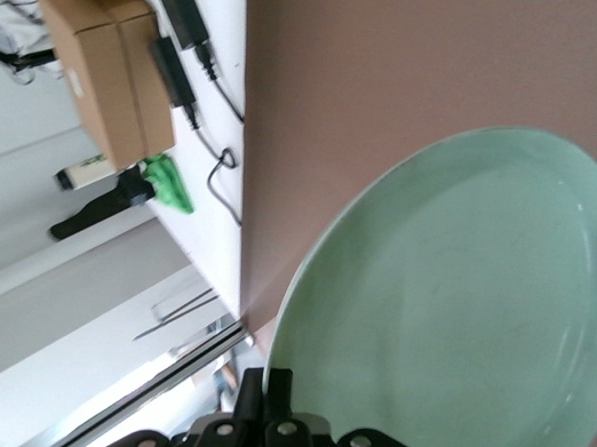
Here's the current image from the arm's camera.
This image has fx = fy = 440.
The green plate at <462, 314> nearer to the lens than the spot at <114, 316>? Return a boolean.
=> True
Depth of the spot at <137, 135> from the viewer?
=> 825 mm.
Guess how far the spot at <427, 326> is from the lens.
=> 170 mm.
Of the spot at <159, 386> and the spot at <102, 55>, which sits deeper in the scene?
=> The spot at <159, 386>.
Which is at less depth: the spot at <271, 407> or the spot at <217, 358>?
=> The spot at <271, 407>.
